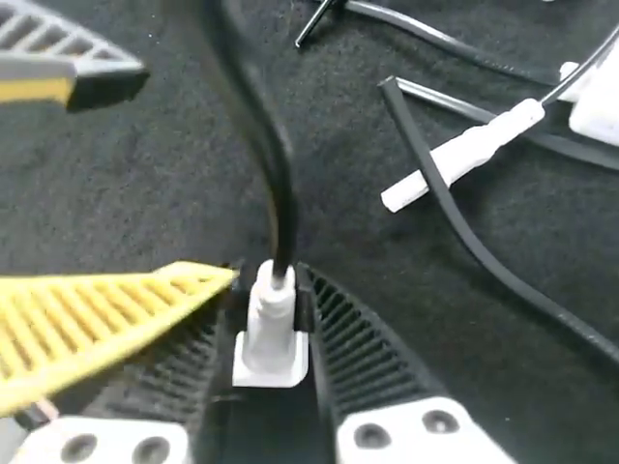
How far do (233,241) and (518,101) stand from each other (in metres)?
0.11

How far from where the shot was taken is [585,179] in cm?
14.0

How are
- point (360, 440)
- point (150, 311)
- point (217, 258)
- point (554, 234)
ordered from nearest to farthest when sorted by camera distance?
point (360, 440) < point (150, 311) < point (554, 234) < point (217, 258)

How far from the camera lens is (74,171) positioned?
17.9 centimetres

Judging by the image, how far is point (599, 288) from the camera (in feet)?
0.44

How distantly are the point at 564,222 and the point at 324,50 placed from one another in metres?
0.10

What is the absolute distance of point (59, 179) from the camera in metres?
0.18

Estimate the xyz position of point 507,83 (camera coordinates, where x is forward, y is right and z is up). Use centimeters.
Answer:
(15.0, 6.9, 4.8)

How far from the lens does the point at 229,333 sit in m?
0.10

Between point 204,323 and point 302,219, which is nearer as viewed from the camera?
point 204,323

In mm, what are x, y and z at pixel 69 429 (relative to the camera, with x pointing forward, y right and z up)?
(74, -40, -34)

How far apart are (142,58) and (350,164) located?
0.322ft

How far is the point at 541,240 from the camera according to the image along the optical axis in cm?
14.0

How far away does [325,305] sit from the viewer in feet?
0.37

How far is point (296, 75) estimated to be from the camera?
166mm

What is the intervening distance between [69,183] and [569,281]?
18.6 cm

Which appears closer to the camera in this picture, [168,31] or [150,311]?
[150,311]

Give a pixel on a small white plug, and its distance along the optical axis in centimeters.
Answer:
(269, 333), 12.0 centimeters
